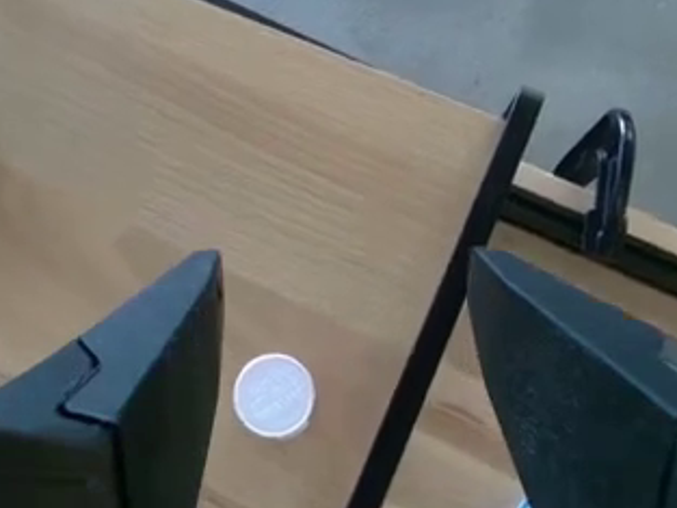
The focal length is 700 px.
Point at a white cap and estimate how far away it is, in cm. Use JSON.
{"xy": [273, 390], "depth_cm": 22.9}
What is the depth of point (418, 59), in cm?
145.3
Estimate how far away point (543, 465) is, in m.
0.082
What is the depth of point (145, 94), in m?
0.338
